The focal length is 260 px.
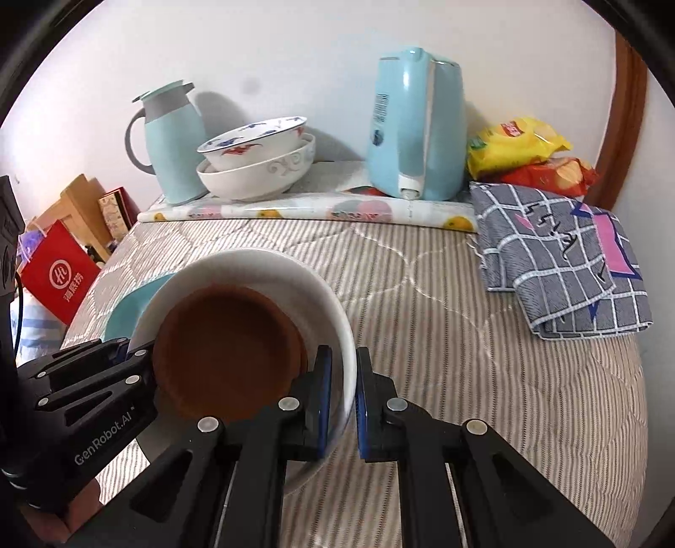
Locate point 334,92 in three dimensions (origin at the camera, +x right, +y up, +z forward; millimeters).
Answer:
(-14, 335, 356)

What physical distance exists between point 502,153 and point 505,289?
21.1 cm

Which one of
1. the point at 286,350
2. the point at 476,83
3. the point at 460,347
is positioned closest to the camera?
the point at 286,350

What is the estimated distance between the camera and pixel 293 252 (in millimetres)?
307

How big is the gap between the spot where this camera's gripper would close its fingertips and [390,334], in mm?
111

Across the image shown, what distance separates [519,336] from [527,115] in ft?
1.309

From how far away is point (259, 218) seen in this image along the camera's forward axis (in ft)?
1.153

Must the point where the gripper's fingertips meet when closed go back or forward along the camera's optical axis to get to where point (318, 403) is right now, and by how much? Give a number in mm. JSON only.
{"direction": "back", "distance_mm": 49}

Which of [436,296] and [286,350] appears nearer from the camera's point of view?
[286,350]

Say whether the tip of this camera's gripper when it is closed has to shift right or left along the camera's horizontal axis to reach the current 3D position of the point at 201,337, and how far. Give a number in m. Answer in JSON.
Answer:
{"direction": "left", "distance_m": 0.073}

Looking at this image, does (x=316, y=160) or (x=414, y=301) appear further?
(x=316, y=160)

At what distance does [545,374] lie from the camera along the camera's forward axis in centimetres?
18.3

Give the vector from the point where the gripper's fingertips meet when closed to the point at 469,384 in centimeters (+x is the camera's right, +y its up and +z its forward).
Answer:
(10.8, -4.7, 6.4)

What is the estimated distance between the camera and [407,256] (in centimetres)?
28.6

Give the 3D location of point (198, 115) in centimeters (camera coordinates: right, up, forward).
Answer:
(-27.4, 32.6, 35.4)

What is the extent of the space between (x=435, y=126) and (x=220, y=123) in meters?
0.422

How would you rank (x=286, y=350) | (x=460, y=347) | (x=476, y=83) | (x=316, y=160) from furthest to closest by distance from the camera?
(x=316, y=160) → (x=476, y=83) → (x=460, y=347) → (x=286, y=350)

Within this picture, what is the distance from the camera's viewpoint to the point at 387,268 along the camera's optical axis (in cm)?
27.9

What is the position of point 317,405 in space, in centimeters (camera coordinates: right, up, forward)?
(-0.8, -3.9, 7.9)

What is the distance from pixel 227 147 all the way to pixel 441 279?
12.25 inches

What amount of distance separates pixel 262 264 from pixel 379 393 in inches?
3.31

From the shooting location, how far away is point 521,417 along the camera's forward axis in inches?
6.53

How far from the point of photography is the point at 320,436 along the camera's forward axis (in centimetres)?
6.8

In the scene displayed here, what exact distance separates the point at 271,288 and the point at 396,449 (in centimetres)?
9.7

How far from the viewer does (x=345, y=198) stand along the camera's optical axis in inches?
12.46

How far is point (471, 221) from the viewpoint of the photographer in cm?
28.1

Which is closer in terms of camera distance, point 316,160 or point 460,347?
point 460,347
